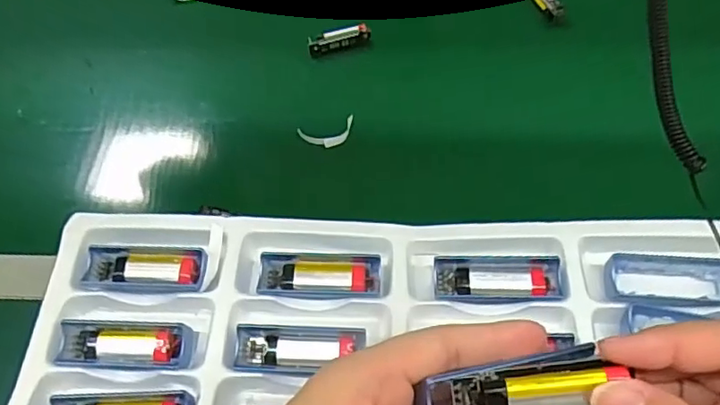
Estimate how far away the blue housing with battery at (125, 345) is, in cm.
35.7
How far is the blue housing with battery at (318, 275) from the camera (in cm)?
37.6
